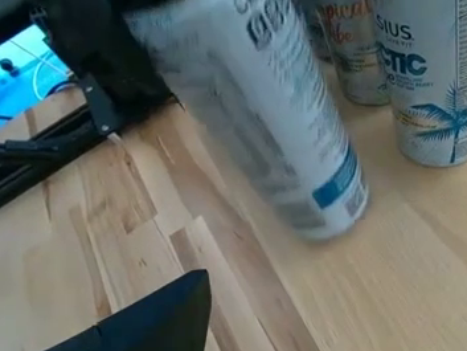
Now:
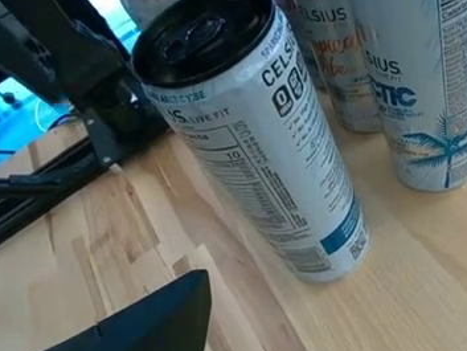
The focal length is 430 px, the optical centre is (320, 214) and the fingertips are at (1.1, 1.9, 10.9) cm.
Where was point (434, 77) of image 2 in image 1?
[446, 44]
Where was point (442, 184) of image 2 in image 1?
[447, 159]
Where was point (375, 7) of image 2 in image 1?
out of view
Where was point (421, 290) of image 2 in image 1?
[421, 264]
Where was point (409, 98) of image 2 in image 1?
[419, 66]
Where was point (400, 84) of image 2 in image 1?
[410, 50]
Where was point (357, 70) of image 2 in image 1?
[365, 38]
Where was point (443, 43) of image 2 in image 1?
[458, 6]
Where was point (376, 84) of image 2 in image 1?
[385, 51]
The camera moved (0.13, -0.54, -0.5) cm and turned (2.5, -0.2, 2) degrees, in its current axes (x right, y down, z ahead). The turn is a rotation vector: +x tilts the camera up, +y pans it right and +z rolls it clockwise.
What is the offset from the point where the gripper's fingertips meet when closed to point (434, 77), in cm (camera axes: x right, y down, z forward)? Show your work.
Match in image 1: (446, 44)
Lens distortion: small
With the camera's turn undone = (446, 44) rotated by (-2.5, 0.2, -2) degrees = (440, 61)
Parallax in y = 61 - 77 = -16 px
Pixels from centre = 61 - 214 = -153 px
Depth = (focal length * move down - pixels from centre * move ahead) / parallax = (430 * (-0.54) - (-153) * (-0.5)) / (-16) = (-232.2 - 76.5) / (-16) = -308.7 / (-16) = 19.3 cm
Right of the camera = (x - centre x) * depth / focal length = (434 - 320) * 19.3 / 430 = 5.1 cm
Down from the camera = (y - centre y) * depth / focal length = (77 - 214) * 19.3 / 430 = -6.1 cm
Offset = (right, down, depth) - fingertips = (5.1, -6.1, 19.3) - (1.1, 1.9, 10.9) = (4.0, -8.0, 8.4) cm
Would the fingertips close on that exact spot? no
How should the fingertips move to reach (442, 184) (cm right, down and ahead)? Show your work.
Match in image 1: (447, 159)
Lens distortion: small
With the camera's turn undone = (447, 159) rotated by (-2.5, 0.2, -2) degrees = (446, 174)
Parallax in y = 174 - 184 = -10 px
Pixels from centre = 174 - 214 = -40 px
Depth = (focal length * move down - pixels from centre * move ahead) / parallax = (430 * (-0.54) - (-40) * (-0.5)) / (-10) = (-232.2 - 20) / (-10) = -252.2 / (-10) = 25.2 cm
Right of the camera = (x - centre x) * depth / focal length = (442 - 320) * 25.2 / 430 = 7.1 cm
Down from the camera = (y - centre y) * depth / focal length = (184 - 214) * 25.2 / 430 = -1.8 cm
Offset = (right, down, depth) - fingertips = (7.1, -1.8, 25.2) - (1.1, 1.9, 10.9) = (6.0, -3.7, 14.3) cm
Would the fingertips close on that exact spot? no
